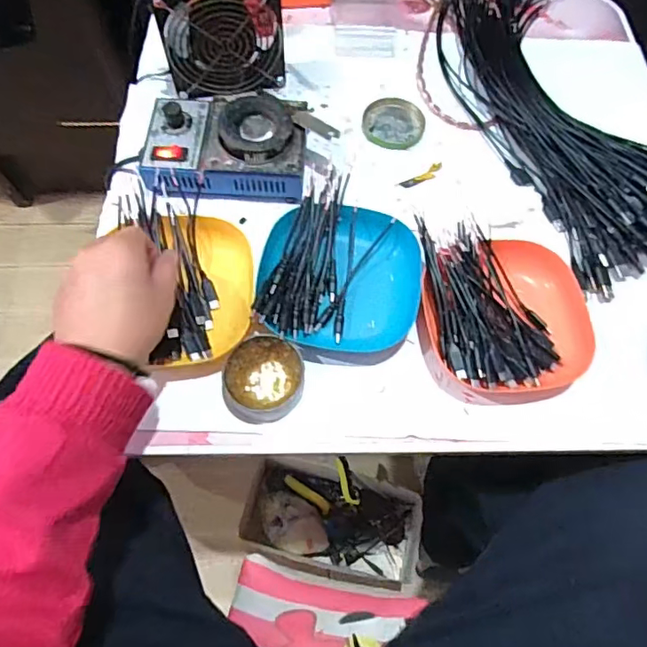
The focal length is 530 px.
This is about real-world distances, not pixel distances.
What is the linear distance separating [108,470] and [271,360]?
0.15 metres

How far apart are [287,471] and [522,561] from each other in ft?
1.56

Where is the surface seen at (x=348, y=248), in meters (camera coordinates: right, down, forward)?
(0.023, -0.069, 0.485)

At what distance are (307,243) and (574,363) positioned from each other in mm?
249

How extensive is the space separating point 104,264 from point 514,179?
0.40 metres

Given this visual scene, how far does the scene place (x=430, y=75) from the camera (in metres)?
0.59

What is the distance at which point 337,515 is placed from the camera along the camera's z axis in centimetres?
85.3

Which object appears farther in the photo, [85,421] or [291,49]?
[291,49]

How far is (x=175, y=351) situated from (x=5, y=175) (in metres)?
0.86

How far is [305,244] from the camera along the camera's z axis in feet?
1.55

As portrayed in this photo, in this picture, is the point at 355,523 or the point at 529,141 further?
the point at 355,523

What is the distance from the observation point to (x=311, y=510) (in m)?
0.86

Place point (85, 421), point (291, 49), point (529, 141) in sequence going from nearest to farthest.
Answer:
point (85, 421), point (529, 141), point (291, 49)

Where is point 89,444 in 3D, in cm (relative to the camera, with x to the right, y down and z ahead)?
(-14.0, 7.2, 33.1)

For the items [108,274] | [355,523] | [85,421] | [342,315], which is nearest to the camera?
[85,421]

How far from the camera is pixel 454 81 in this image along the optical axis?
593 millimetres

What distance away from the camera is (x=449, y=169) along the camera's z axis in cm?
54.2

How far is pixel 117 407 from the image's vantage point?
345mm

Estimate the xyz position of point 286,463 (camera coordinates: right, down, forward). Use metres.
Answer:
(-0.060, 0.230, 0.899)

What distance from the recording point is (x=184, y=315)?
1.487 ft

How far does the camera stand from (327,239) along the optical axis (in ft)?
1.57

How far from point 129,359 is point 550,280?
350 mm

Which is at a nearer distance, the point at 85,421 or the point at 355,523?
the point at 85,421
